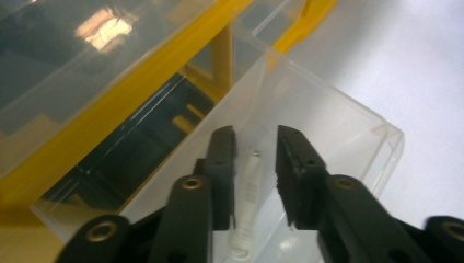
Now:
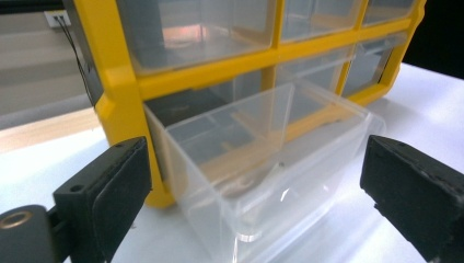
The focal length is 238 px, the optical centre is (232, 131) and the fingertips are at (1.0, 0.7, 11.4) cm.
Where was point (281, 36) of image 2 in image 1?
out of view
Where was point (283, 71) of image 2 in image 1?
[242, 30]
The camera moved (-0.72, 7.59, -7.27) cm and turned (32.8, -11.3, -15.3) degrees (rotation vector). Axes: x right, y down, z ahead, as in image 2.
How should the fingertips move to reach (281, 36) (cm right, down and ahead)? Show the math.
In image 1: out of view, so can't triangulate
Depth ≈ 20.4 cm
Right of the camera = (x - centre x) × depth / focal length = (281 - 232) × 20.4 / 238 = 4.2 cm
Down from the camera = (y - centre y) × depth / focal length = (36 - 131) × 20.4 / 238 = -8.1 cm
Offset = (right, down, depth) - fingertips = (4.2, -8.1, 20.4) - (1.0, 0.7, 11.4) = (3.2, -8.8, 9.0) cm
Would the fingertips close on that exact spot? no
